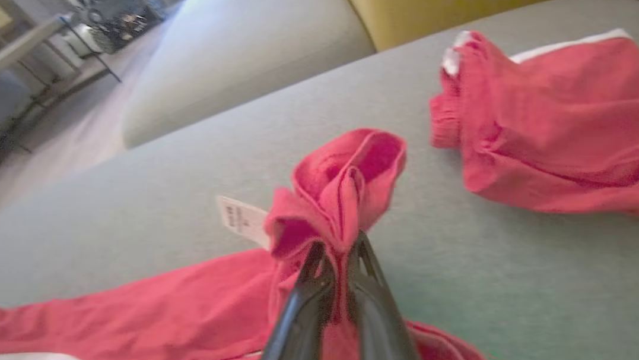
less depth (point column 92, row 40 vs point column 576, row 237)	Point column 576, row 237.
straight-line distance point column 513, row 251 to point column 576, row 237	0.04 m.
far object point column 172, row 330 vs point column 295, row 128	Point column 295, row 128.
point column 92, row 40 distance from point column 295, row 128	3.47 m.
